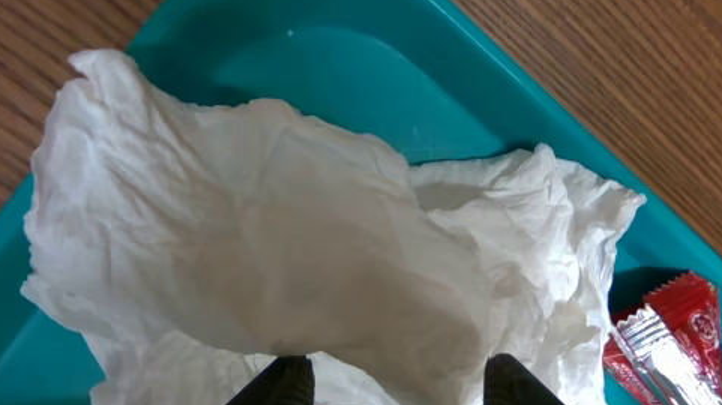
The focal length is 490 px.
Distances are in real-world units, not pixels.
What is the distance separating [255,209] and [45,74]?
70 mm

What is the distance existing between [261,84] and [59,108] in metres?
0.05

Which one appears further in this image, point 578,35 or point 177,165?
point 578,35

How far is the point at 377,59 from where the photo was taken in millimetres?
129

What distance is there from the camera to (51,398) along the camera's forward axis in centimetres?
13.5

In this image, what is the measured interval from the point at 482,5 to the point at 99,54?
0.10 metres

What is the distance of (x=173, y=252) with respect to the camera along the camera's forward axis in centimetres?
9.3

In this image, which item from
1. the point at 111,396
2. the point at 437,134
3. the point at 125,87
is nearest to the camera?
the point at 125,87

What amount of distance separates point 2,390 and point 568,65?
178 millimetres

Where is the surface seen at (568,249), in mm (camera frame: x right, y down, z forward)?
(53, 12, 121)

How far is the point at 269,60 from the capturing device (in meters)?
0.12

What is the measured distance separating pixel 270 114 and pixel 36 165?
4.3 centimetres

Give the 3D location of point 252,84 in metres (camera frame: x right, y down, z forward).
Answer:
(-0.027, -0.030, 0.125)

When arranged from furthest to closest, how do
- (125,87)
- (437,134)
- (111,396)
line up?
1. (437,134)
2. (111,396)
3. (125,87)

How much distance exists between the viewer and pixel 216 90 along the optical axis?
124 mm

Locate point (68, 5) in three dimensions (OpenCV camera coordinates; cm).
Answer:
(-7.0, -4.7, 12.1)

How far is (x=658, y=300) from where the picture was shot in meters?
0.14

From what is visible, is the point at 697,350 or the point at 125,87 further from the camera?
the point at 697,350

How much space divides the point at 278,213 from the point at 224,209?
1.0cm

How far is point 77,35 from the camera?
4.84 inches

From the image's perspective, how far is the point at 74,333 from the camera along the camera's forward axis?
0.13m

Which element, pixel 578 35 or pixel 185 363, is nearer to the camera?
pixel 185 363

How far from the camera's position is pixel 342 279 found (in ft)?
0.31
